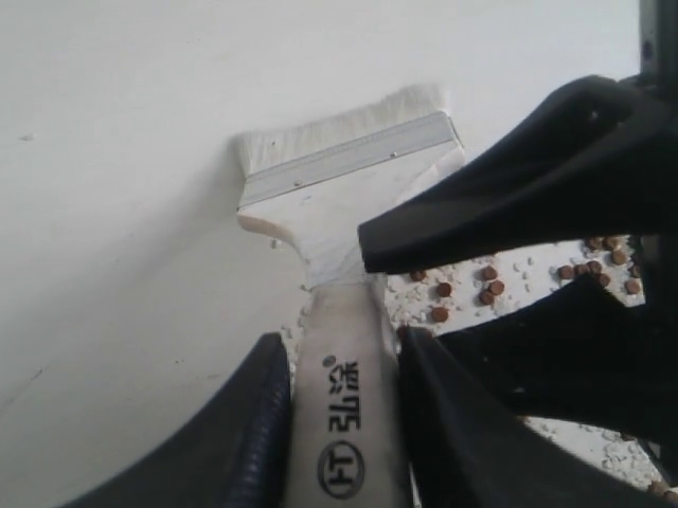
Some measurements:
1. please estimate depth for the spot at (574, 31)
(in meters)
The estimated depth of the spot at (574, 31) from the camera is 0.310 m.
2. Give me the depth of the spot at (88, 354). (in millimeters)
The spot at (88, 354) sits 236 mm from the camera.
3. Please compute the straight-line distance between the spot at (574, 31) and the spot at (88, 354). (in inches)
The Euclidean distance from the spot at (574, 31) to the spot at (88, 354) measures 12.4 in.
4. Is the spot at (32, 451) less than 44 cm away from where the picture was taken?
Yes.
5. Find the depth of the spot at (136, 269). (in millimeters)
The spot at (136, 269) has a depth from the camera of 246 mm.
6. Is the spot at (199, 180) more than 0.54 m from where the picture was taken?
No.
